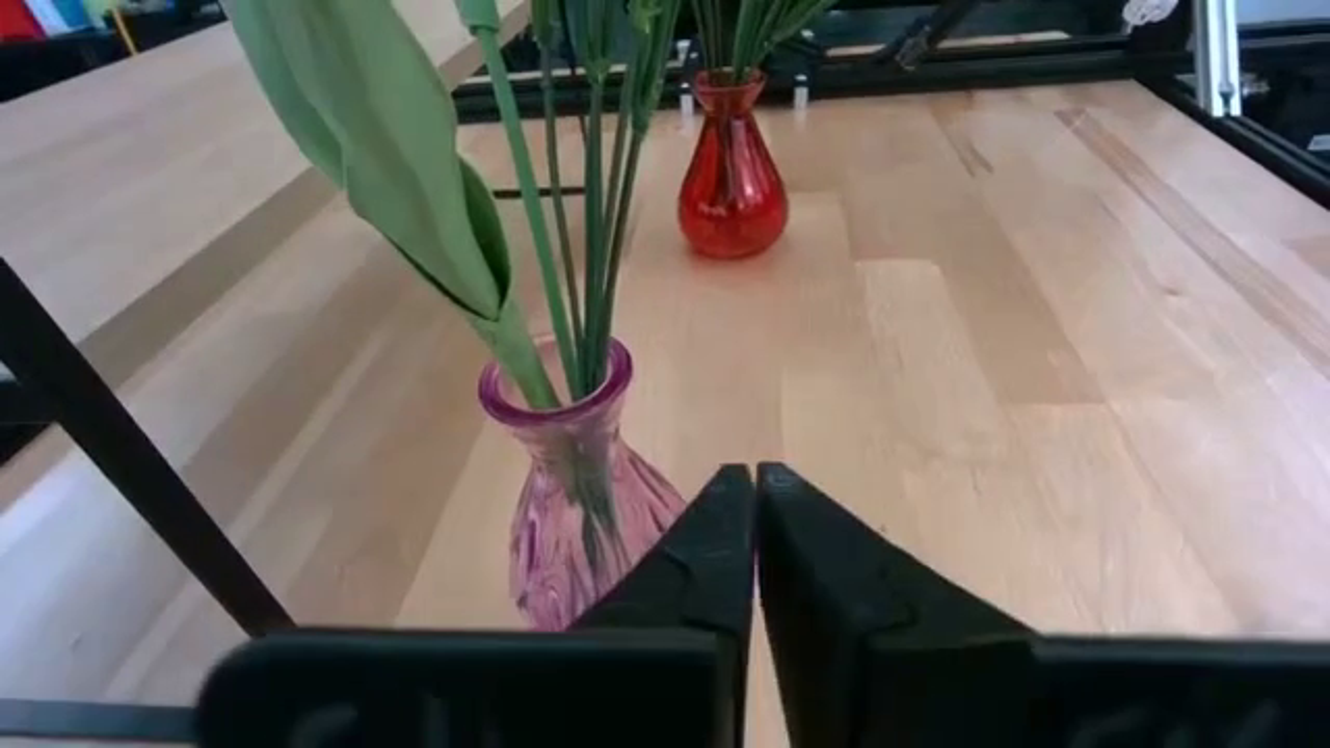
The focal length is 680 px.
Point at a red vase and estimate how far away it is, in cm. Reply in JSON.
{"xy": [732, 196], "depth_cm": 40.3}
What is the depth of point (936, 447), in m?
0.286
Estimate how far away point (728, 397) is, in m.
0.324
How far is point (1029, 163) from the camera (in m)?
0.493
